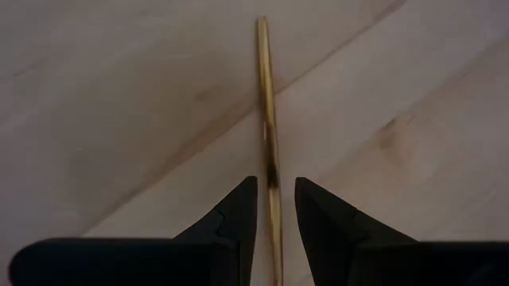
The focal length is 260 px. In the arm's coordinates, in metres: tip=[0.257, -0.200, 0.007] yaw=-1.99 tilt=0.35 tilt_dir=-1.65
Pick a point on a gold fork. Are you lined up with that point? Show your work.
Gold fork: pixel (266, 119)
Spot straight below the gripper: (266, 177)
Error right in the image ≈ 0.001 m
Error up in the image ≈ 0.028 m
Image right, in the arm's axes = (cos(yaw), sin(yaw)) = (cos(-1.99), sin(-1.99)) = (-0.407, -0.913)
Image up, in the arm's axes = (-sin(yaw), cos(yaw)) = (0.913, -0.407)
Move = error right × image right + error up × image up = 0.001 × (-0.407, -0.913) + 0.028 × (0.913, -0.407) = (0.025, -0.012) m
Target = tip + move = (0.257, -0.200) + (0.025, -0.012) = (0.282, -0.212) m
Distance to move = √(0.025² + (-0.012)²) = 0.028 m
Lined up (within 0.02 m)? 0.028 ≥ 0.02, so no
